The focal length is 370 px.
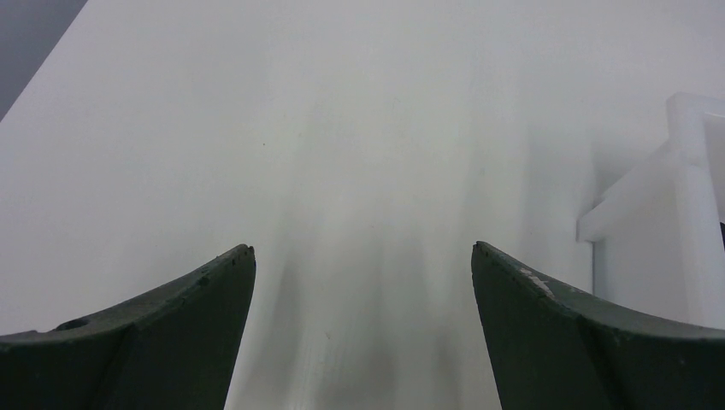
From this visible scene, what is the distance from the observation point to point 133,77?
10.19 inches

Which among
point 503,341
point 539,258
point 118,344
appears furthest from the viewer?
point 539,258

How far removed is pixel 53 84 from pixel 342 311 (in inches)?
10.10

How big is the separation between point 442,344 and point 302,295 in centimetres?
7.5

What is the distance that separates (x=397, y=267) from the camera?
0.654ft

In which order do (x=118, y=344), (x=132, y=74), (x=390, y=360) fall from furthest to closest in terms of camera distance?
(x=132, y=74) > (x=390, y=360) > (x=118, y=344)

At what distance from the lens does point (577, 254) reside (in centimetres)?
20.4

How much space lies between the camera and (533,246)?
8.09 inches

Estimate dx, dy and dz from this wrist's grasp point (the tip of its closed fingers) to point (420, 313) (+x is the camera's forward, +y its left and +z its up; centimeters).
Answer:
(3.9, -2.8, -3.6)

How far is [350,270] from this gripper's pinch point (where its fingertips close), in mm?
52

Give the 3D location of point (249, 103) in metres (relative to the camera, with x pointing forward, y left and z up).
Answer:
(0.249, 0.080, 0.069)

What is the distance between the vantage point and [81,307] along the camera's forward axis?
188 millimetres

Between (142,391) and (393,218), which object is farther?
(393,218)

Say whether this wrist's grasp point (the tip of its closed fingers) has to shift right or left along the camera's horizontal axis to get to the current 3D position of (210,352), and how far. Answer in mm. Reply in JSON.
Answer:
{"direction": "left", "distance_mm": 43}

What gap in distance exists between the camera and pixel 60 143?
233 mm

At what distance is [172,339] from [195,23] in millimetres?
279

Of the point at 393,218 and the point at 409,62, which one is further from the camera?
the point at 409,62

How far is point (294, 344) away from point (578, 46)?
289 millimetres

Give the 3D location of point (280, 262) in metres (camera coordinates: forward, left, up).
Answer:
(0.200, 0.047, -0.031)

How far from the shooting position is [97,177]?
0.730 feet

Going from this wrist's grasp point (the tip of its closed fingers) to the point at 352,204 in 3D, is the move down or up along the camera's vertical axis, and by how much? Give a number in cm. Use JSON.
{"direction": "up", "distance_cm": 2.0}

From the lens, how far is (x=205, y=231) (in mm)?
208

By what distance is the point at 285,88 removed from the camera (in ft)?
0.838

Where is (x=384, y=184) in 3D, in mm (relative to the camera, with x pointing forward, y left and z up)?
(222, -9, 13)

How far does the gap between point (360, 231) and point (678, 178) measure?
0.142m

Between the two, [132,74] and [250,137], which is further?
[132,74]

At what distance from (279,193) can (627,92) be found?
0.248 m
